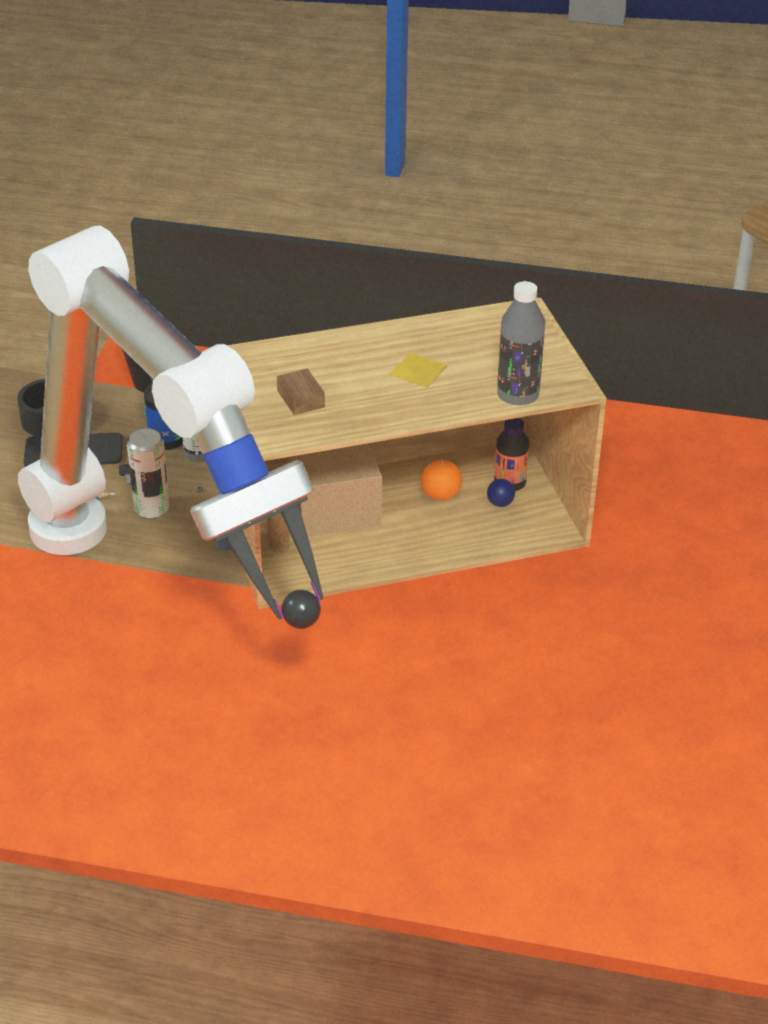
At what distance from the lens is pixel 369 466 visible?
2564 mm

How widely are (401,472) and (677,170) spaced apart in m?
2.461

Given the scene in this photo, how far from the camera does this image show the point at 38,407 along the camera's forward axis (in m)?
2.834

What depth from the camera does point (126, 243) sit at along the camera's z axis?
4547 mm

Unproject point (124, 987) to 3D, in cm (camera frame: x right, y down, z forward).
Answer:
(-41.4, 75.9, 282.2)

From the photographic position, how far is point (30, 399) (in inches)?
110.72

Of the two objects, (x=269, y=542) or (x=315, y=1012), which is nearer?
(x=269, y=542)

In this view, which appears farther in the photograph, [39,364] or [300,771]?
[39,364]

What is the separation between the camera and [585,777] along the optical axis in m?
2.248

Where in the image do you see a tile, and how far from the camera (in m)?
(418,369), 2.463 m

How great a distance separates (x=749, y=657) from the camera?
95.15 inches

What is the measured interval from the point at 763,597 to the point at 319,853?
77.3cm

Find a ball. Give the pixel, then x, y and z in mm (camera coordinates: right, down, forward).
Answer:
(500, 492), at (172, -29, 2617)

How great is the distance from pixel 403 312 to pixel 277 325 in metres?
0.234

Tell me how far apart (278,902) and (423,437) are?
2.818 feet

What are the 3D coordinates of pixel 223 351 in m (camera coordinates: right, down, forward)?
(-0.196, -0.196, 2.162)

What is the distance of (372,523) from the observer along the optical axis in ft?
8.535

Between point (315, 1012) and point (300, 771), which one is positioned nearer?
point (300, 771)

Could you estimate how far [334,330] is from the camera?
2.538 metres
